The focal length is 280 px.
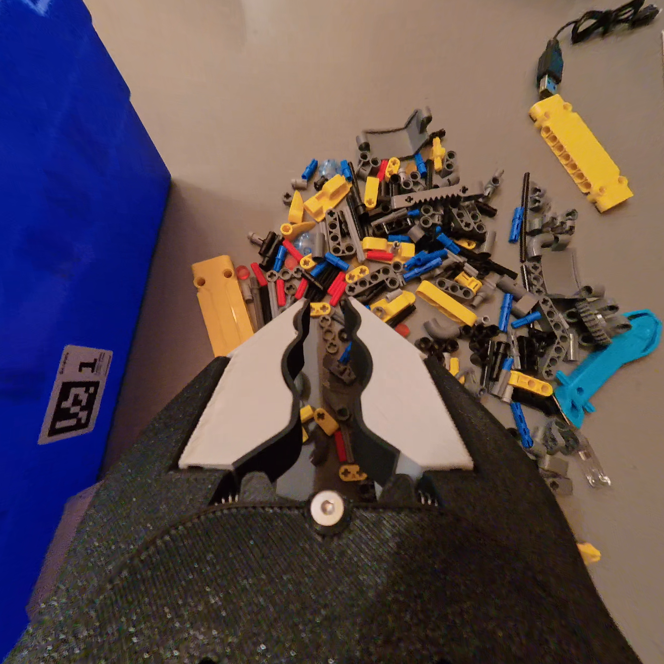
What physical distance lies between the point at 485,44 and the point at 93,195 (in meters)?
0.285

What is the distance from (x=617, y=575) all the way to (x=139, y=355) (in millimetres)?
290

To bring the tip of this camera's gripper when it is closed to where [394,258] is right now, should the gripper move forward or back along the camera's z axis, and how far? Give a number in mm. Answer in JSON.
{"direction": "forward", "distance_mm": 22}

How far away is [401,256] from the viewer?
171 millimetres

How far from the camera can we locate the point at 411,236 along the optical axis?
0.556 ft

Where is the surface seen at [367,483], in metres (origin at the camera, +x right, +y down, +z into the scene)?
(0.019, 0.080, 0.147)

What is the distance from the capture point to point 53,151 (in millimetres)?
96

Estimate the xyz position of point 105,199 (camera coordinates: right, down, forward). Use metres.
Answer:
(-0.100, -0.058, 0.123)

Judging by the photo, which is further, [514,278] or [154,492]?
[514,278]

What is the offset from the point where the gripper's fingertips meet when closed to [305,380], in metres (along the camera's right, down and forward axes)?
(-0.016, 0.042, 0.009)

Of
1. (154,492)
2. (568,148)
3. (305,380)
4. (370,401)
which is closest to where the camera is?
(154,492)

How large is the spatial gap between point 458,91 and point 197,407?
10.51 inches

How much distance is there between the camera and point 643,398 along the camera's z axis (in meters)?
0.168

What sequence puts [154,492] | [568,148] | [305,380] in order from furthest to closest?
[568,148]
[305,380]
[154,492]

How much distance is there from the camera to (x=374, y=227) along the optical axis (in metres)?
0.168

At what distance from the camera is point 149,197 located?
0.156m

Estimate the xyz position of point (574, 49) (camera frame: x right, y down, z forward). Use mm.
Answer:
(187, -217, 214)

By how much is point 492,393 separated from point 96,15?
37.3cm

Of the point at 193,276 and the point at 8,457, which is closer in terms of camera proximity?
the point at 8,457

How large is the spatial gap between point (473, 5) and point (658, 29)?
5.87 inches

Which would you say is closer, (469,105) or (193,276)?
(193,276)

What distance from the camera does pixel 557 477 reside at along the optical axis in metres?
0.154

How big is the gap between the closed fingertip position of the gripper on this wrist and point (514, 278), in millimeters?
118

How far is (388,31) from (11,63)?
0.787 feet

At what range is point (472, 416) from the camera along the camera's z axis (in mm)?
75

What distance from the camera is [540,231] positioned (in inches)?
7.07

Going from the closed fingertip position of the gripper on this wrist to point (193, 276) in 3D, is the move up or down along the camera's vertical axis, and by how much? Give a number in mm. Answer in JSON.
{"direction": "up", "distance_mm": 19}
